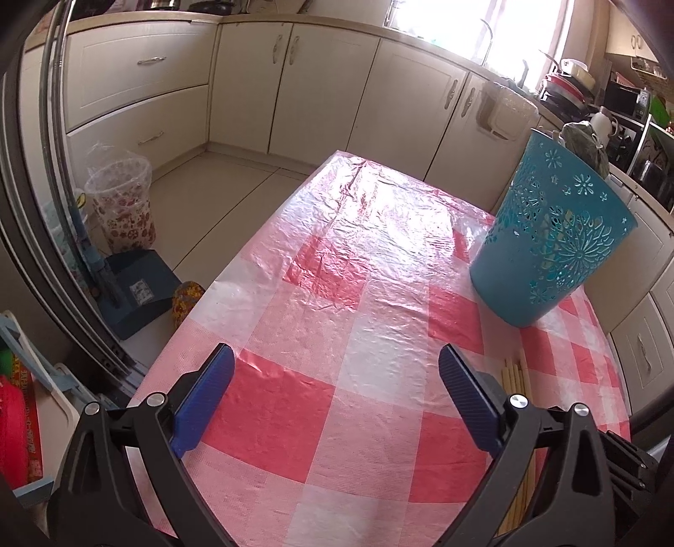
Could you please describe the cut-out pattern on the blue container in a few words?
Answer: Flower-shaped cut-outs
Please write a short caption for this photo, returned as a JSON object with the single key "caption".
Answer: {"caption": "A robot gripper over a checked tablecloth in a kitchen with white cabinets"}
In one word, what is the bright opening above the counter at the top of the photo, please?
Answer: Window
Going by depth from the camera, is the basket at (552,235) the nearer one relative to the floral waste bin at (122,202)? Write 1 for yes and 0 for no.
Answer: 1
